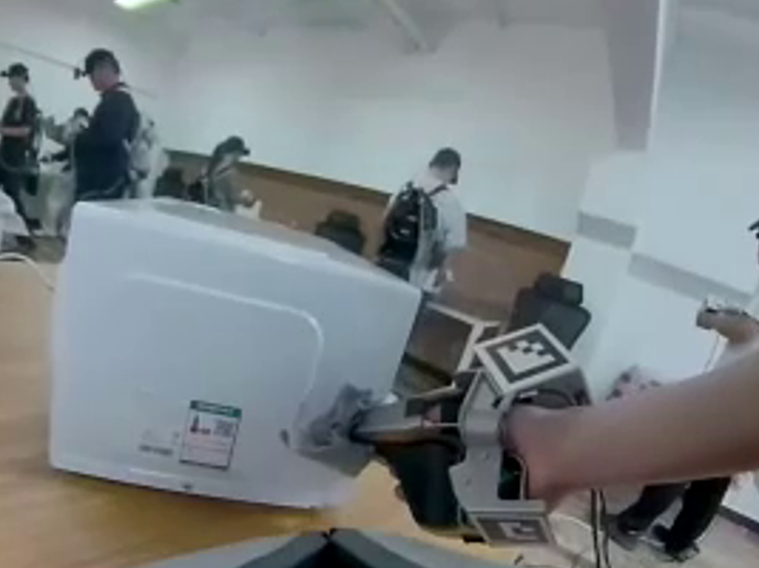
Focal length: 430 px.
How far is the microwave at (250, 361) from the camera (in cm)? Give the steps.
Actual size ≈ 30.7 cm
Endpoints: (51, 322), (391, 390)
Size in pixels = √((391 - 51)² + (390 - 322)²) = 347 px
Distance = focal length · actual size / size in pixels = 430 · 30.7 / 347 = 38.0 cm
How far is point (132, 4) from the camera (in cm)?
397.5
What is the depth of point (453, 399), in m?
0.335
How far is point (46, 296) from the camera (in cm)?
81.1
